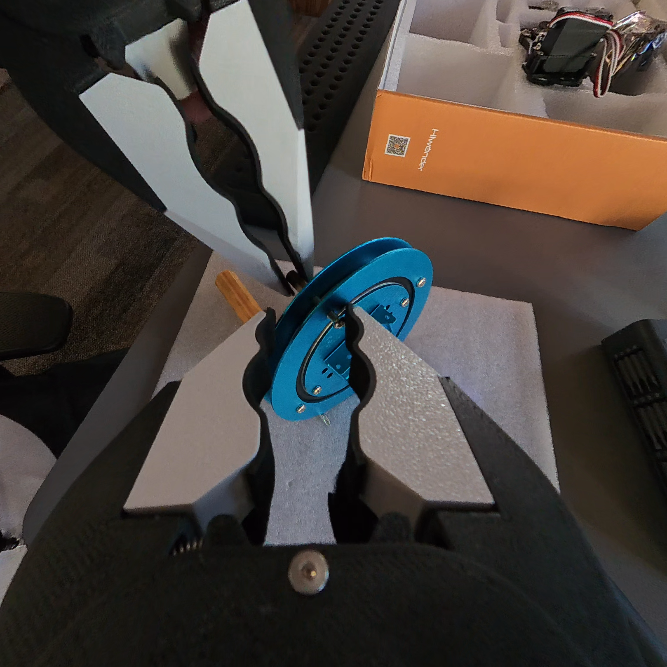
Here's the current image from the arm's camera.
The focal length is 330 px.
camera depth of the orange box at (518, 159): 30.9 centimetres.
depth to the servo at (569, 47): 31.5 centimetres.
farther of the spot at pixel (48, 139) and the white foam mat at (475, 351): The spot at pixel (48, 139).
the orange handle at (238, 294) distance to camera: 25.1 centimetres.
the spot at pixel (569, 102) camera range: 33.6 centimetres.
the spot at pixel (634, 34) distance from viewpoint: 35.5 centimetres.
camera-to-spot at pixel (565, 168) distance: 31.1 centimetres.
